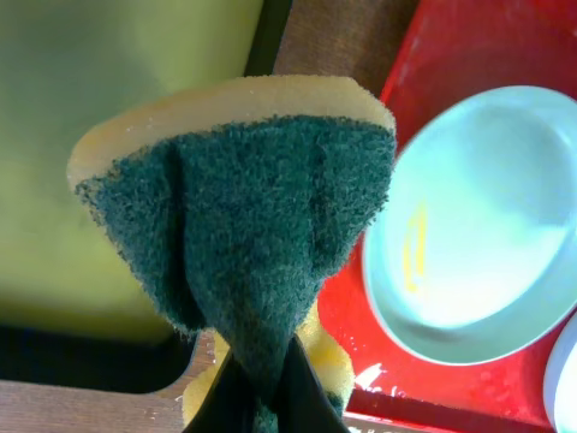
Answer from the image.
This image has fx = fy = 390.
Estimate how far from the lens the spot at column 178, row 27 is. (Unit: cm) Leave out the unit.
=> 19.6
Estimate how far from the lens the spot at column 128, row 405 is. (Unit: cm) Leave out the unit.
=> 24.5
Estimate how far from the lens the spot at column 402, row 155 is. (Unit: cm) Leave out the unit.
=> 24.3
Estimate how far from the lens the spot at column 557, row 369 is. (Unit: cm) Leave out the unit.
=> 31.9
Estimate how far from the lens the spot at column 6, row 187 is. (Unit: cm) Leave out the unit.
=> 19.2
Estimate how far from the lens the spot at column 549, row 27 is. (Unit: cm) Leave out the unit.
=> 25.1
